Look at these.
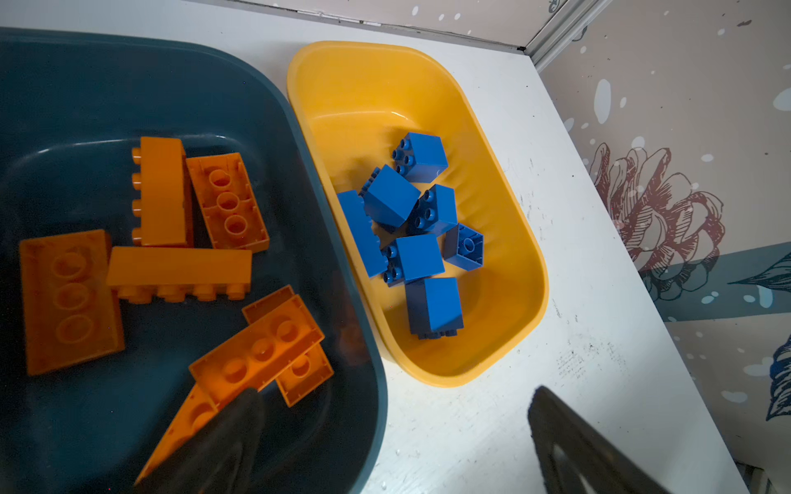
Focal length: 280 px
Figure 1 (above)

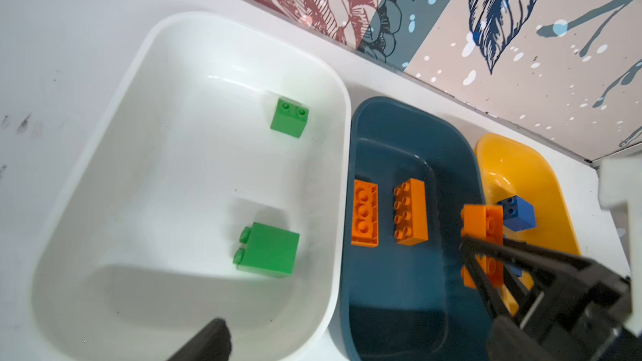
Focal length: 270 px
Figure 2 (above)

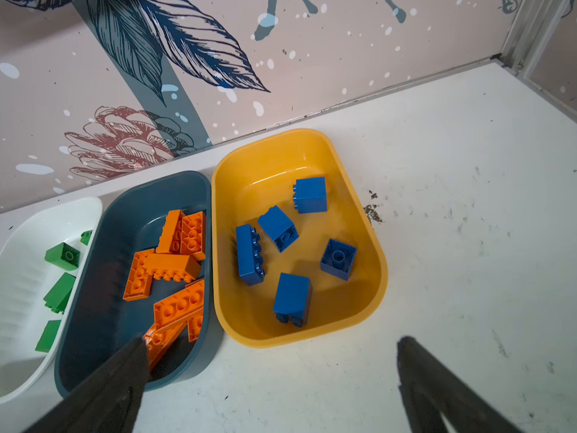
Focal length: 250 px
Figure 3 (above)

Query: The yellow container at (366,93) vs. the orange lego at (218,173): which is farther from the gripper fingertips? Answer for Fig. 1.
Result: yellow container
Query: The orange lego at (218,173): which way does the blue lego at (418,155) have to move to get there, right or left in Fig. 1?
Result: left
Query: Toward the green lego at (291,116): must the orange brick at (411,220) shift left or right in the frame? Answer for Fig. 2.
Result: left
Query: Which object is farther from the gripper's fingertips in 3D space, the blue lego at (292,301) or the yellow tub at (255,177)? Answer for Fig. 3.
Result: yellow tub
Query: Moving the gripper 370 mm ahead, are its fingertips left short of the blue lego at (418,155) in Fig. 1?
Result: No
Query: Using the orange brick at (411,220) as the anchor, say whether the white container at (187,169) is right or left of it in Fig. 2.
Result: left
